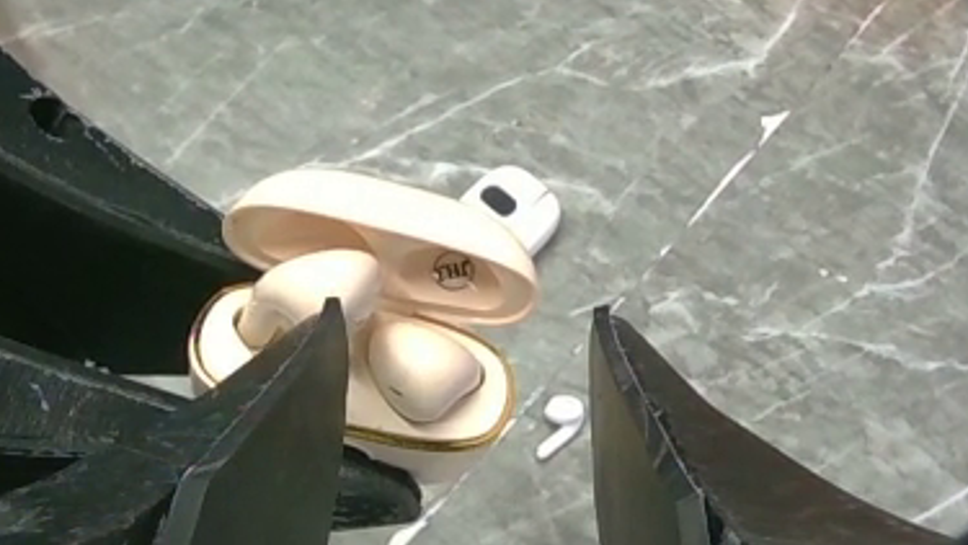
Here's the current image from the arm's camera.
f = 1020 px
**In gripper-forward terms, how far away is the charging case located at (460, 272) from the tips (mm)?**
23

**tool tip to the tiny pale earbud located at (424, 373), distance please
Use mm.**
14

